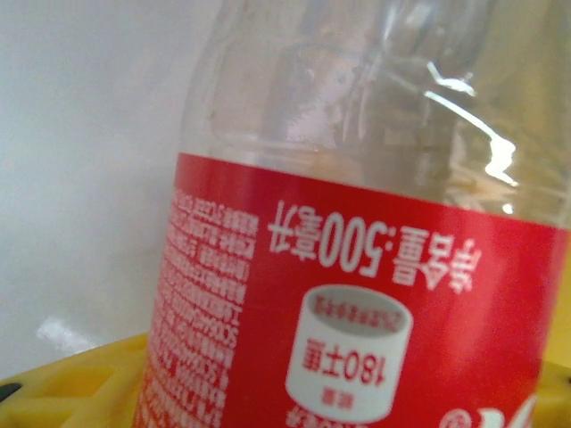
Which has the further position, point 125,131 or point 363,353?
point 125,131

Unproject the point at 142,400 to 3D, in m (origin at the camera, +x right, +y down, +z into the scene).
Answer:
(-0.025, 0.032, 0.060)

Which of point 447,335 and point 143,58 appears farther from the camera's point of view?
point 143,58

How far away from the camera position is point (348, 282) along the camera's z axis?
4.5 centimetres

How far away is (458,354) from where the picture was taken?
4.6 cm

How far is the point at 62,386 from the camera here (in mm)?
64

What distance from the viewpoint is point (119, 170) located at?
124mm

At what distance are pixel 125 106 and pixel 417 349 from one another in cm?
12.1

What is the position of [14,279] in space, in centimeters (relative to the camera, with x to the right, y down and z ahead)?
(-9.2, 2.2, 11.8)

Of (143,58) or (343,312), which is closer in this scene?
(343,312)

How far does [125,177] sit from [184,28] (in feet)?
0.19

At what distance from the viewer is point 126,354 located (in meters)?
0.07

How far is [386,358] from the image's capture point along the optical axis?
0.04 meters

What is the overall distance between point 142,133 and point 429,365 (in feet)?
0.38

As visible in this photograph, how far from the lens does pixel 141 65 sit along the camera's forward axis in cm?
12.4

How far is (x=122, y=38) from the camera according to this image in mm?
122
